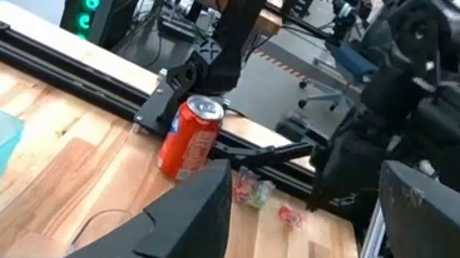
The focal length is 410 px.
> Do you know how wide the red can is, in centimetres?
6.3
> How long is the red can please, in centimetres?
13.0
> From where this photo was taken, how far away is the red can, in centimetres?
57.1
